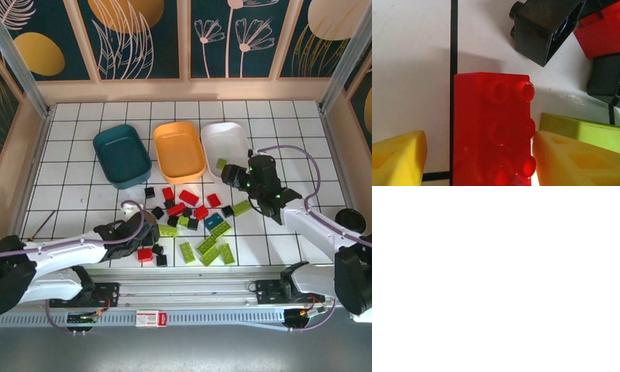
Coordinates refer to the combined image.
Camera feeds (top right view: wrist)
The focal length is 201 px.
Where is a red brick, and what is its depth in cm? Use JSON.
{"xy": [492, 127], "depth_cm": 8.0}
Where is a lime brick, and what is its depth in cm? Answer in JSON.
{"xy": [588, 134], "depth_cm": 9.2}
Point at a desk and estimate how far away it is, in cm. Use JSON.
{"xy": [381, 57], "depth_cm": 10.0}
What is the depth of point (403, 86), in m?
0.101
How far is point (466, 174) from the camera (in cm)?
8.2
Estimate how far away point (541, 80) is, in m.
0.117
